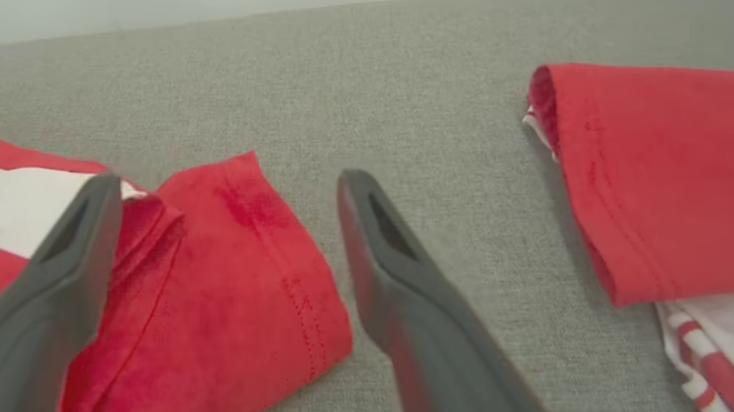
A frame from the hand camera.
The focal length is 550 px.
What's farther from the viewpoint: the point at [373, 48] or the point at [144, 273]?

the point at [373, 48]

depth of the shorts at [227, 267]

203 mm

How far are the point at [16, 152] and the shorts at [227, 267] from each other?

109 mm

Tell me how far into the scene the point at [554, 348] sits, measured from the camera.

215 mm

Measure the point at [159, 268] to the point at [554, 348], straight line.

147 mm

